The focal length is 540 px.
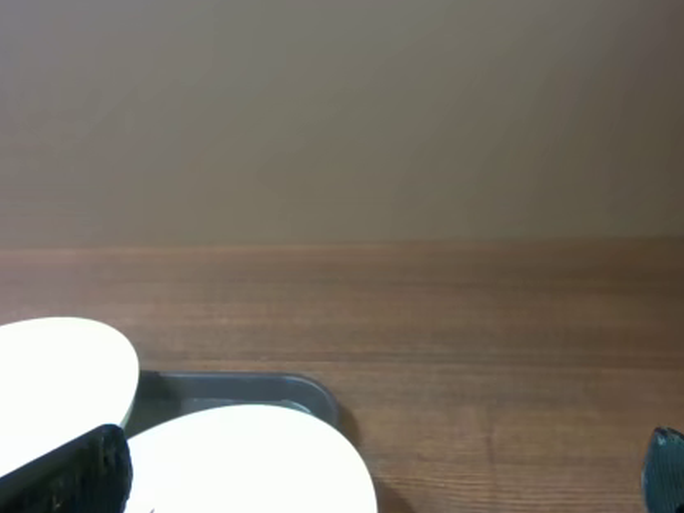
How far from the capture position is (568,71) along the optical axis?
0.523 meters

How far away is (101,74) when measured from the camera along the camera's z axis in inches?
22.58

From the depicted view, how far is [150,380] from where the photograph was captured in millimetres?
404

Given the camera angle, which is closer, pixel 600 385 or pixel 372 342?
pixel 600 385

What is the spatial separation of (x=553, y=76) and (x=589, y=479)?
1.294 feet

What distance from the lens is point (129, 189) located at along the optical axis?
0.629 meters

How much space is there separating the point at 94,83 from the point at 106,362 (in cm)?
33.1

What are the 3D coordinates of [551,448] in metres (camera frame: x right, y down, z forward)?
(0.132, 0.120, 0.324)

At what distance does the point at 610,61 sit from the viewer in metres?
0.515

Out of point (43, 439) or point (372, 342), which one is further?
point (372, 342)

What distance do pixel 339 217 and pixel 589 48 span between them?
31.8 cm

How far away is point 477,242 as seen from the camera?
2.003 feet

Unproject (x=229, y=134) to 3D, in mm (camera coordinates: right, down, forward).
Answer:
(-120, -132, 588)

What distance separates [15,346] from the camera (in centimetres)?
41.5

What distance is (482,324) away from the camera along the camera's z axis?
45.7 centimetres

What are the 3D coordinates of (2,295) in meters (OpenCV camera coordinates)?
(-0.343, 0.039, 0.569)

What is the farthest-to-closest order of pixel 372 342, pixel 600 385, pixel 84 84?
pixel 84 84, pixel 372 342, pixel 600 385

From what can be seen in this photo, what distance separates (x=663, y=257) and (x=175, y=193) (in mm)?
546

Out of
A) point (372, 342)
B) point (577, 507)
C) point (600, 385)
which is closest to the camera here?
point (577, 507)

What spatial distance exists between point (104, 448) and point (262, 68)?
51.7 centimetres

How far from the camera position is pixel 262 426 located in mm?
317

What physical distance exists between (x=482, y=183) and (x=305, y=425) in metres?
0.376

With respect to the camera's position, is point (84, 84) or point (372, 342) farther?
point (84, 84)
